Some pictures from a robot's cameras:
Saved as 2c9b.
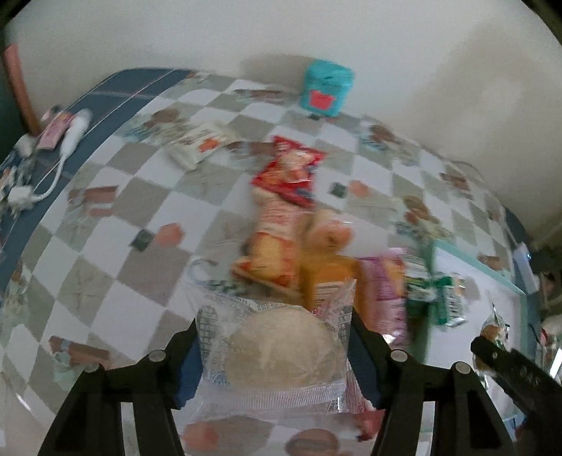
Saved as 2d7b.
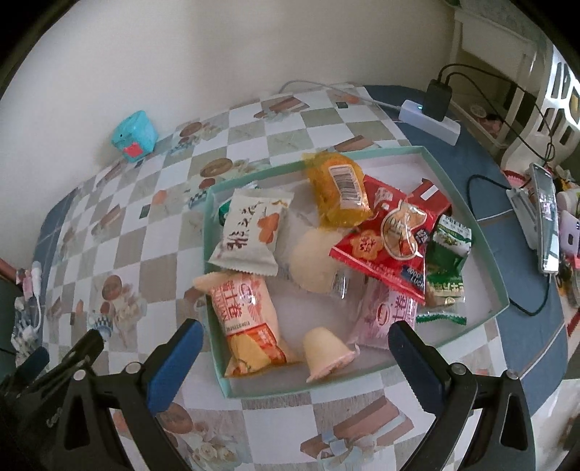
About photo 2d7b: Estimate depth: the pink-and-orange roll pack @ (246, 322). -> 0.166 m, roughly.
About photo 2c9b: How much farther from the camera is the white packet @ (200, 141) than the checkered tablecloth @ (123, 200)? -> 0.040 m behind.
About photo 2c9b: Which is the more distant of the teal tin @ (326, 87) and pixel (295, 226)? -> I think the teal tin @ (326, 87).
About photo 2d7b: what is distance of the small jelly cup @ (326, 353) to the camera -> That's 0.153 m.
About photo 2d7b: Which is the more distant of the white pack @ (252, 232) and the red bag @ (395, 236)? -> I'd go with the white pack.
